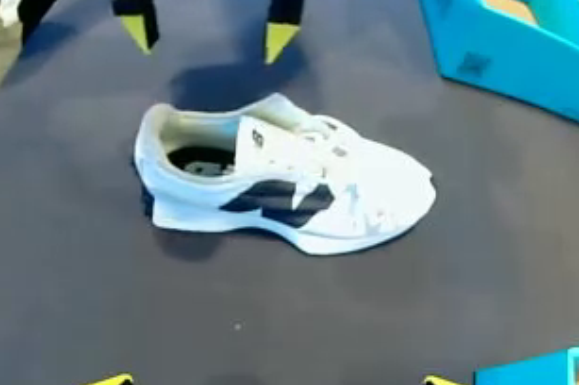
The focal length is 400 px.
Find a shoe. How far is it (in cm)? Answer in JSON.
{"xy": [293, 172], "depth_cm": 31.9}
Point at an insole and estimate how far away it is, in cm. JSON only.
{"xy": [197, 161], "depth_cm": 37.5}
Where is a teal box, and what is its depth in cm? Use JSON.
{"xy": [557, 63], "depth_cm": 43.1}
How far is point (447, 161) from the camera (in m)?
0.455
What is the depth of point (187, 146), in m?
0.365
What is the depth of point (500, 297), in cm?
39.4
